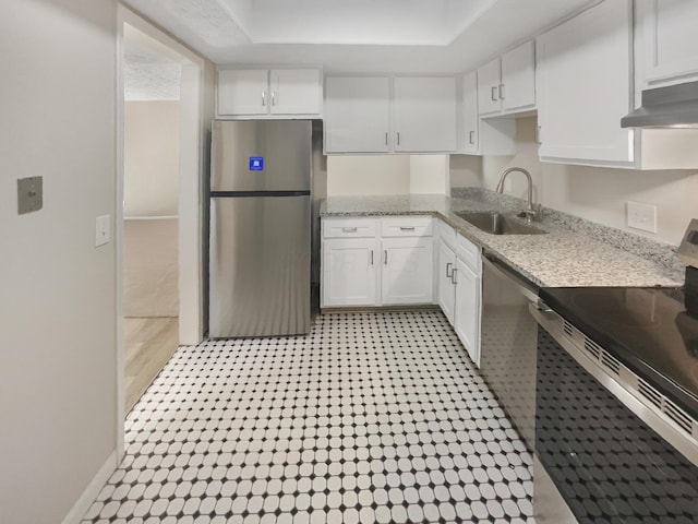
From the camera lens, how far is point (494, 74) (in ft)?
9.95

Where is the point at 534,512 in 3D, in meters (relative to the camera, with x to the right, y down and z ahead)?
(0.68, 0.91, 1.60)

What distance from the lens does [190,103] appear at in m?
3.07

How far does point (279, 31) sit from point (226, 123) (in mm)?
717

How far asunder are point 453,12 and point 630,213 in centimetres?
160

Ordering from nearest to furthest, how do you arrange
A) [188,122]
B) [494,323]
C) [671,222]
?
[671,222] < [494,323] < [188,122]

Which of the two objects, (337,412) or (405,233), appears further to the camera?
(405,233)

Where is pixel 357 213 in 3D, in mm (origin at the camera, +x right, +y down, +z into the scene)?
(67, -396, 3596)

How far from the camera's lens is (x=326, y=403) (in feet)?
7.95

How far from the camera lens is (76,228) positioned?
158 cm

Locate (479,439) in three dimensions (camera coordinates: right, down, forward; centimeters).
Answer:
(62, 84, 209)

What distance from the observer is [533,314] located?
1609 millimetres

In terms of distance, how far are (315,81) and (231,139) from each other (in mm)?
861

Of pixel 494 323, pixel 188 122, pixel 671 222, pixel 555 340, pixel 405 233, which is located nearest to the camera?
pixel 555 340

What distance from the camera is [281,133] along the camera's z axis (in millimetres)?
3125

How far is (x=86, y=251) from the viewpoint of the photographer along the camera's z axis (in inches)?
64.9

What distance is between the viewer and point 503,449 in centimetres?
201

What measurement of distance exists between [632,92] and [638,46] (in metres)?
0.15

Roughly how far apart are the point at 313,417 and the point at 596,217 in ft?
6.07

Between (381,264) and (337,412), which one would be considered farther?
(381,264)

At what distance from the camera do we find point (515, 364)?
6.55 feet

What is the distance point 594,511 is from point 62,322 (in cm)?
172

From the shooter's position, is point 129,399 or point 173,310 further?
point 173,310
